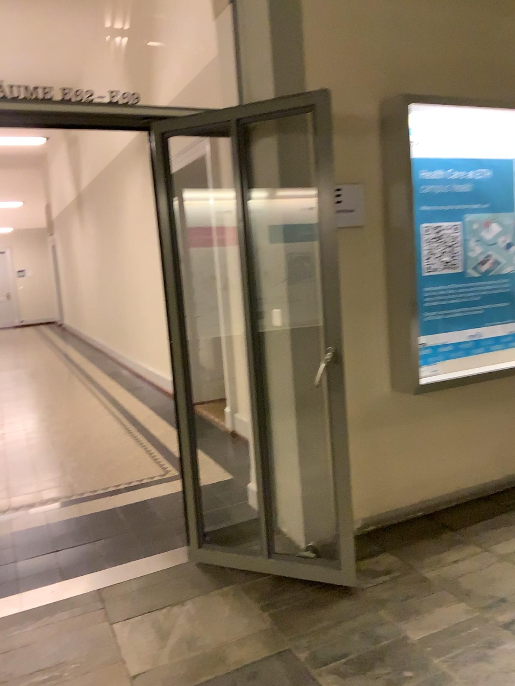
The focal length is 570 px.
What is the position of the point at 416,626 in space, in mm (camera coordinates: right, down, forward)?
(623, 1107, 2255)

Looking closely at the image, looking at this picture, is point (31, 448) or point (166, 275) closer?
point (166, 275)

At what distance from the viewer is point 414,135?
9.59ft

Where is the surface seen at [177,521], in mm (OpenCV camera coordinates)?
(-461, 1023, 3306)

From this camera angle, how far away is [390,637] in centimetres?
220

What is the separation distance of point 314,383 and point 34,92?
6.09ft

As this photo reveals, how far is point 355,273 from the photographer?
115 inches

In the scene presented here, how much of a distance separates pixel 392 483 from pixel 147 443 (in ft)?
7.63

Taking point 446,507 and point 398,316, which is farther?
point 446,507

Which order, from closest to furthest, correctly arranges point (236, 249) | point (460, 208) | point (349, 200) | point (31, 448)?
1. point (236, 249)
2. point (349, 200)
3. point (460, 208)
4. point (31, 448)

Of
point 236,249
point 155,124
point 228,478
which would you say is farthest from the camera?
point 228,478

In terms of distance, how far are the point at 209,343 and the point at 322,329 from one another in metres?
2.53

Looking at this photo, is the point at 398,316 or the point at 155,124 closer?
the point at 155,124

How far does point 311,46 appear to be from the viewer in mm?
2686

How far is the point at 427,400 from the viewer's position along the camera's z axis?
10.5 ft

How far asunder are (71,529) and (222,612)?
4.20 feet

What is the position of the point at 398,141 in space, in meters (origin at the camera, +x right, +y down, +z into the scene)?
(0.70, -1.01, 2.85)

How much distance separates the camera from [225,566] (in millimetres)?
2735

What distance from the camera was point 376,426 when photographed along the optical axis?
307cm

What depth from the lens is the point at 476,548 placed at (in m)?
2.81

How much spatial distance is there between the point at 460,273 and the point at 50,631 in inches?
104

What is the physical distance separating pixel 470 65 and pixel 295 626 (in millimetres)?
2926

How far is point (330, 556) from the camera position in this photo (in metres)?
2.75
